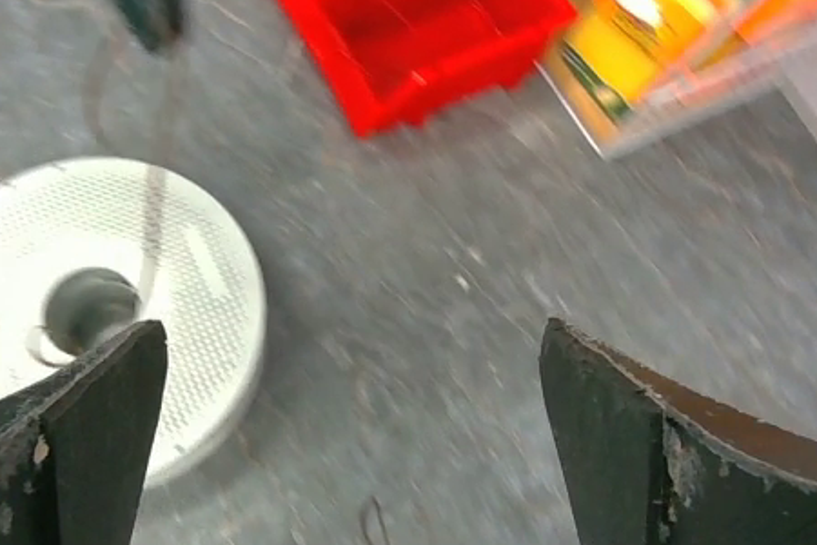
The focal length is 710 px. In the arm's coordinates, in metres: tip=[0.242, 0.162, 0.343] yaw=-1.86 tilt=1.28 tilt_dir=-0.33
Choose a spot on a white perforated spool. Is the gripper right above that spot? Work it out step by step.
White perforated spool: pixel (68, 217)
Where the gripper would land: (286, 483)
Gap right in the image ≈ -0.140 m
Gap up in the image ≈ 0.148 m
Image right, in the arm's axes = (cos(yaw), sin(yaw)) = (cos(-1.86), sin(-1.86)) = (-0.285, -0.958)
Image up, in the arm's axes = (-sin(yaw), cos(yaw)) = (0.958, -0.285)
Move = gap right × image right + gap up × image up = -0.140 × (-0.285, -0.958) + 0.148 × (0.958, -0.285) = (0.182, 0.092) m
New position = tip + move = (0.242, 0.162) + (0.182, 0.092) = (0.424, 0.254) m
Distance to move = √(0.182² + 0.092²) = 0.204 m
Lined up (within 0.02 m)? 0.204 ≥ 0.02, so no
